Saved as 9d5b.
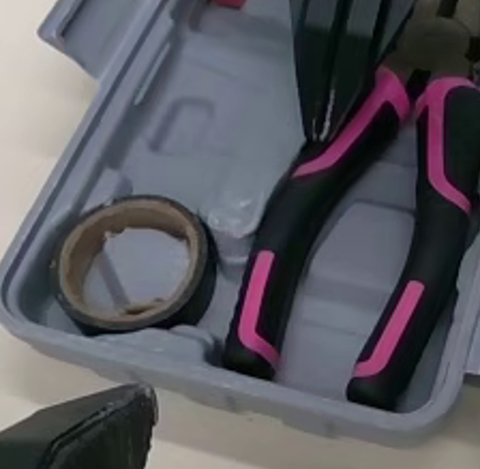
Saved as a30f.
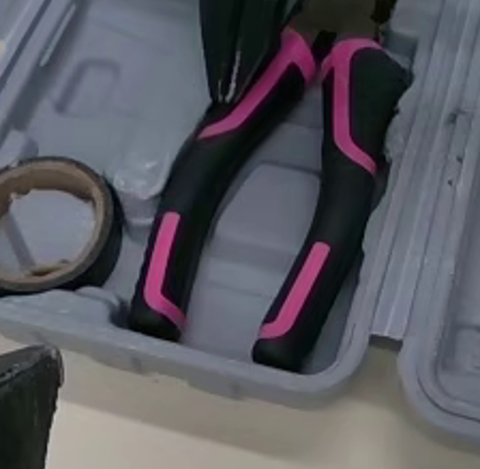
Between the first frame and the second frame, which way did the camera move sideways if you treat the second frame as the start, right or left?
left

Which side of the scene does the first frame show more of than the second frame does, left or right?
left

